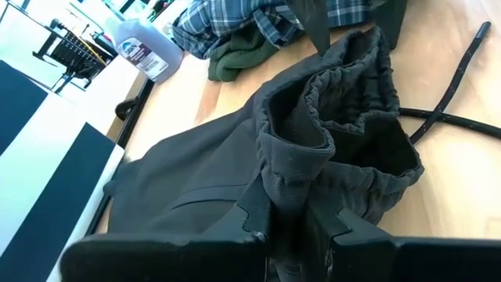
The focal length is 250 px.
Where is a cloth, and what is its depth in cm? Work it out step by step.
Location: (247, 50)
Endpoints: (226, 42), (246, 68)
Size in pixels = √((246 - 226)² + (68 - 42)²) = 33 px
Physical size ≈ 4.9 cm
Distance from the camera = focal length · physical size / size in pixels = 250 · 4.9 / 33 = 37.1 cm
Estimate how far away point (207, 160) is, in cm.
27.2
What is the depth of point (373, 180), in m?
0.117
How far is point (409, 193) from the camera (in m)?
0.166
